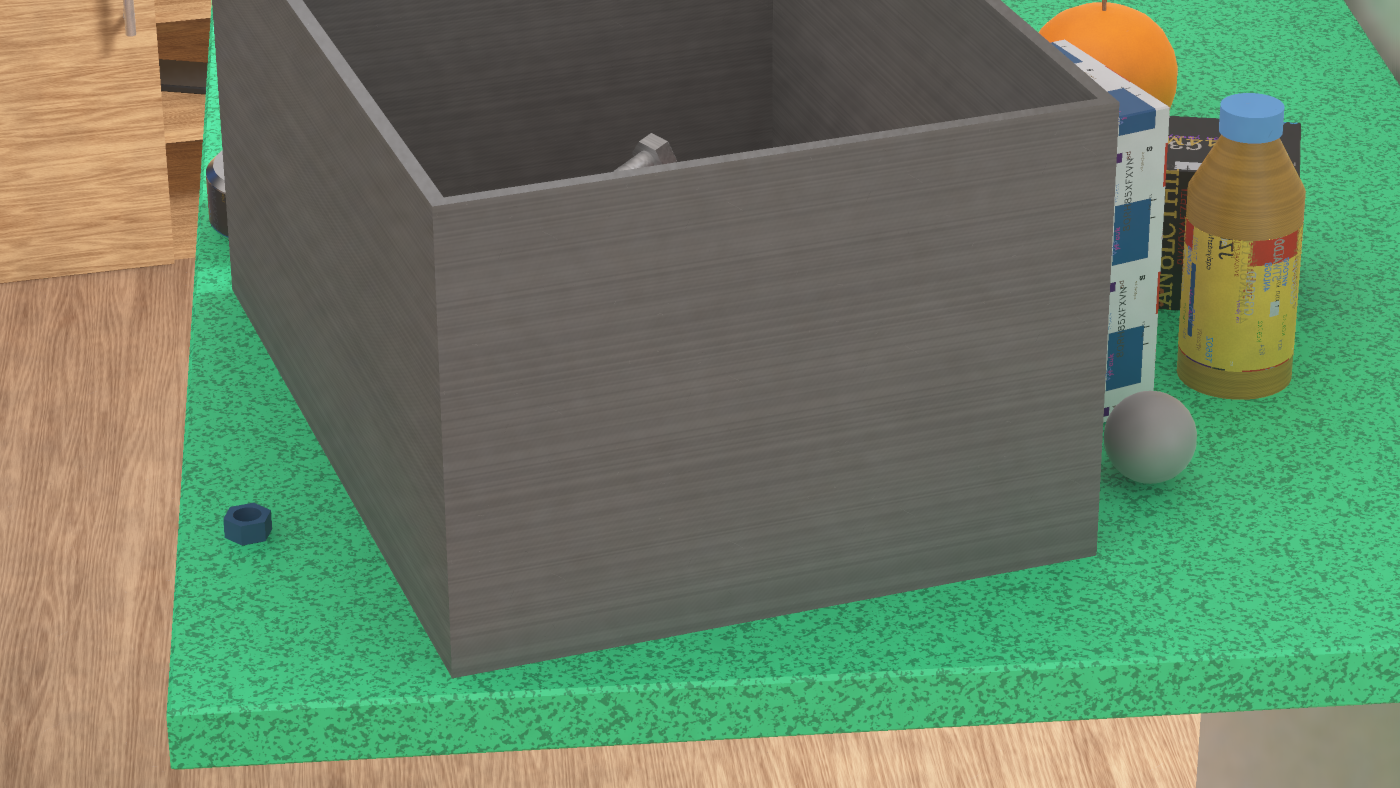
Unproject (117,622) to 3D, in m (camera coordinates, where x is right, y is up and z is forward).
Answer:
(-0.519, -0.204, 3.337)

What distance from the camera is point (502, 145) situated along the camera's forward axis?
6.329 ft

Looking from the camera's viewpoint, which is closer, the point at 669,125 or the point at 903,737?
the point at 669,125

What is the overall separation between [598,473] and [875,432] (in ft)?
0.410

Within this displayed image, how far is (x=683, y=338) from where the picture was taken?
155.1cm

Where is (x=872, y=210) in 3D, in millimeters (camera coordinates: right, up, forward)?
(72, 76, 1555)

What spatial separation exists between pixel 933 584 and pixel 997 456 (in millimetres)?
66

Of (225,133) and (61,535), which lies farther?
(61,535)

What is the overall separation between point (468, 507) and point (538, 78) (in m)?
0.423

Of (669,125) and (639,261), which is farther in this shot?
(669,125)

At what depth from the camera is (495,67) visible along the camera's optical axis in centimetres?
190.8

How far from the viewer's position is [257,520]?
5.533ft

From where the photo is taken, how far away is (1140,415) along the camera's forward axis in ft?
5.613

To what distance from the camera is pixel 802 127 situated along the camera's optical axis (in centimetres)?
193.4

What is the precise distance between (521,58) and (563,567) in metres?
0.412

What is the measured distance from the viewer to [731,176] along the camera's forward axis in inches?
60.03

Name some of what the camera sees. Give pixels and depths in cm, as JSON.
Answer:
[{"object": "bottle", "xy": [1242, 257], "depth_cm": 177.2}]

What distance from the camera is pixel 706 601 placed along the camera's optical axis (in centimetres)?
161.4
